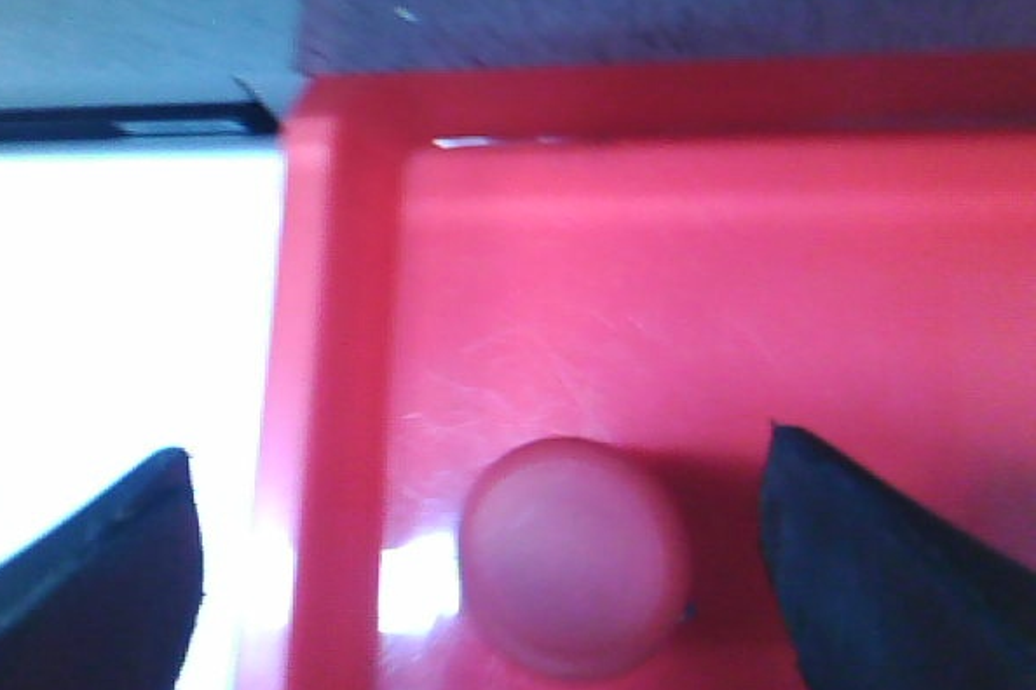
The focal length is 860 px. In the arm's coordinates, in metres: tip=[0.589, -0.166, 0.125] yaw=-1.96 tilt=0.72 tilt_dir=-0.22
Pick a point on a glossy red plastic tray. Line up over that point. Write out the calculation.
Glossy red plastic tray: at (337, 396)
Going straight down, the gripper lands at: (517, 517)
Offset right in the picture ≈ -0.050 m
Offset up in the picture ≈ 0.034 m
Picture right, in the arm's axes = (cos(yaw), sin(yaw)) = (cos(-1.96), sin(-1.96)) = (-0.379, -0.925)
Picture up, in the arm's axes = (-sin(yaw), cos(yaw)) = (0.925, -0.379)
Move = offset right * picture right + offset up * picture up = -0.050 * (-0.379, -0.925) + 0.034 * (0.925, -0.379) = (0.050, 0.033) m
Goal = tip + move = (0.589, -0.166) + (0.050, 0.033) = (0.639, -0.133) m
Distance to move = sqrt(0.050^2 + 0.033^2) = 0.060 m
Lined up before moving (within 0.02 m)? 0.060 >= 0.02, so no
